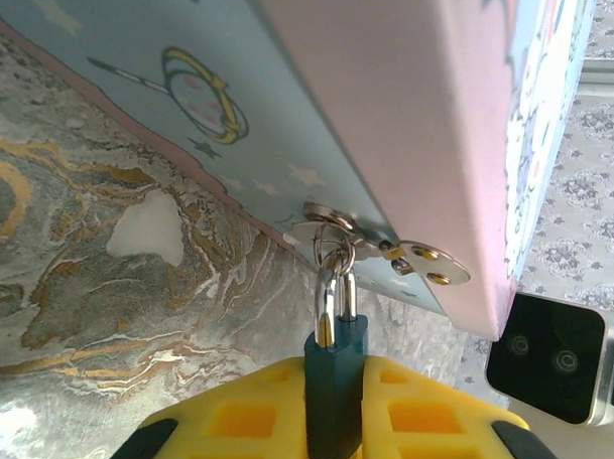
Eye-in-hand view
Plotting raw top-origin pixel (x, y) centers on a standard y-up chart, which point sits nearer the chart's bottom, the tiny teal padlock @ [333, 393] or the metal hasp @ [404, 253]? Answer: The metal hasp.
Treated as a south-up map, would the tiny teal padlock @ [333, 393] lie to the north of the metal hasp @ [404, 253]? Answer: Yes.
